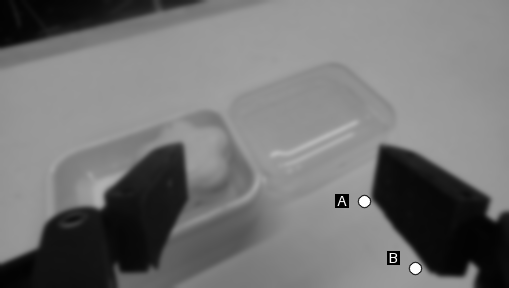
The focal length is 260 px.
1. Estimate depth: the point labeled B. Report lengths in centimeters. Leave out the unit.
24.4
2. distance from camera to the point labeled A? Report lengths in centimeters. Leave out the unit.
27.9
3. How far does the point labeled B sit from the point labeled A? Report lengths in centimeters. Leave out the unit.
7.4
